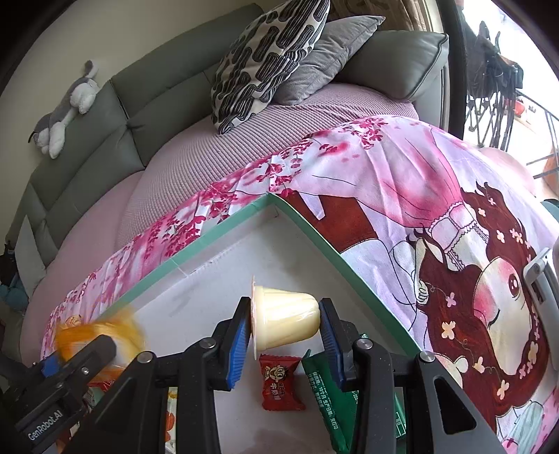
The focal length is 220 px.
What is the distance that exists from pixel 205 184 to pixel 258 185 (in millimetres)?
119

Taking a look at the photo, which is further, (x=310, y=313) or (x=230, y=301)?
(x=230, y=301)

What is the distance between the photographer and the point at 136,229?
1.139ft

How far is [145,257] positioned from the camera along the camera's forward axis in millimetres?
259

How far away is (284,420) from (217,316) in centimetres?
10.3

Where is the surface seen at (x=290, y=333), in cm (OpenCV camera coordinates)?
(0.3, 4.3, 10.2)

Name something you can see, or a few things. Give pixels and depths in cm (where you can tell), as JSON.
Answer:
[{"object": "pale yellow jelly cup", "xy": [283, 316], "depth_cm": 10.2}, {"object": "green packet", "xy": [328, 401], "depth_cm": 9.2}, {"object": "balcony rail", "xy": [549, 124]}, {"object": "tray", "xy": [223, 227], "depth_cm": 20.4}, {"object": "red candy", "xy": [279, 382], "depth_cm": 11.3}]

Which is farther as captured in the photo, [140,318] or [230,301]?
[140,318]

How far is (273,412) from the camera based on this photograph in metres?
0.11

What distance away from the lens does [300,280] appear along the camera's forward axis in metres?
0.17

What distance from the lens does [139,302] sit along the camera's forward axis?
0.20 metres

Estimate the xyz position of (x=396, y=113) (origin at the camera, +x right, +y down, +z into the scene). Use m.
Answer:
(0.245, -0.291, 0.355)

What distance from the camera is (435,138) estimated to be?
22.1 cm

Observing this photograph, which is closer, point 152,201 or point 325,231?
point 325,231

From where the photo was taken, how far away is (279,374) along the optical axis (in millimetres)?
116

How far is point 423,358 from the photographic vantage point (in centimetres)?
6.0

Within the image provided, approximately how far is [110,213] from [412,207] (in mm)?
753

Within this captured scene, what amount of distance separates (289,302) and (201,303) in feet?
0.38
